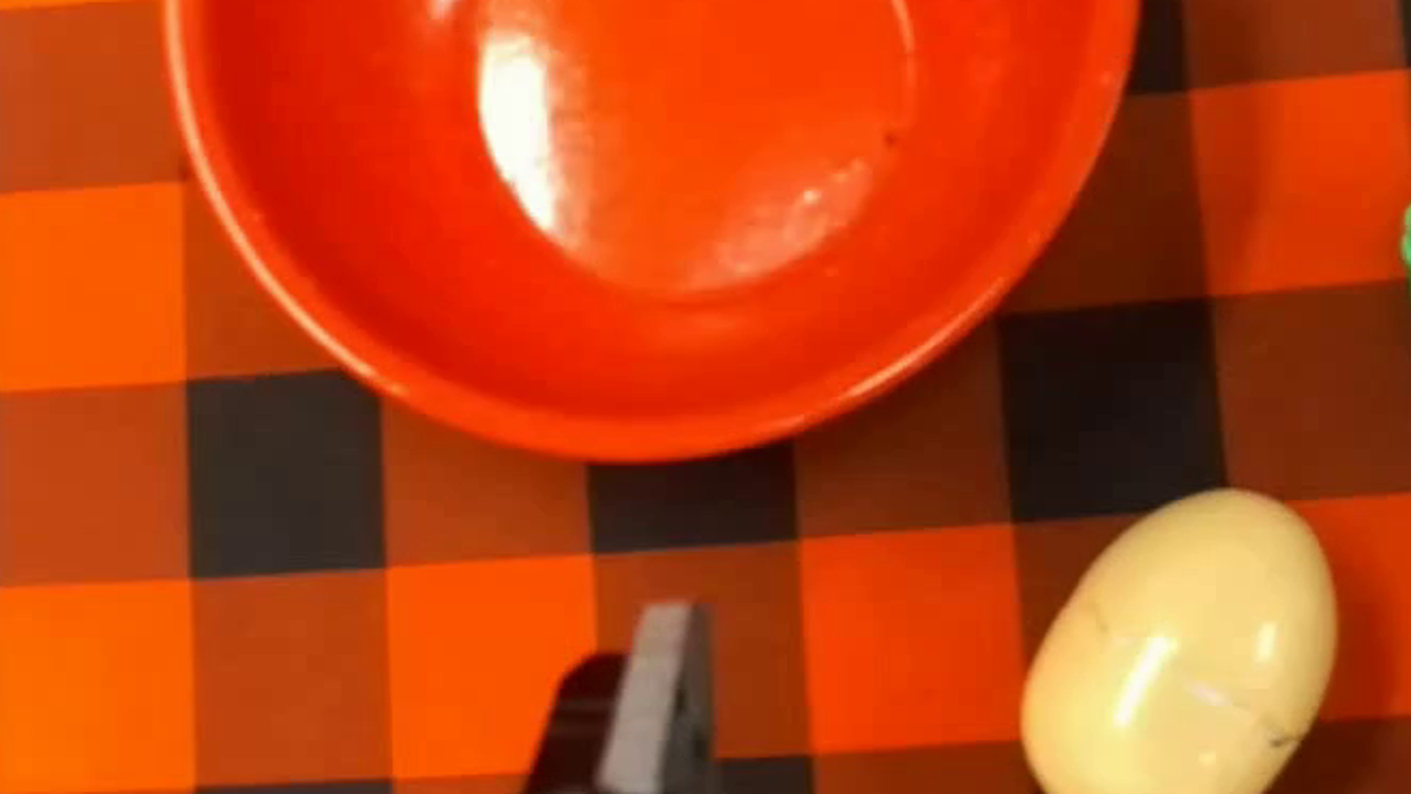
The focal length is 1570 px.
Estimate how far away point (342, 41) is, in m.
0.29
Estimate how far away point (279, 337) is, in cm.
31.3
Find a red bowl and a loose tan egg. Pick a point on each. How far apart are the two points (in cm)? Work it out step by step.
Red bowl: at (667, 78), depth ≈ 30.8 cm
Loose tan egg: at (1178, 672), depth ≈ 24.9 cm
Offset in the image plane ≈ 14.0 cm
Depth offset = 30.8 - 24.9 = 5.9 cm
Straight-line distance = sqrt(offset in the image plane^2 + depth offset^2) = sqrt(14.0^2 + 5.9^2) = 15.2 cm
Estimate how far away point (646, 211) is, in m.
0.31
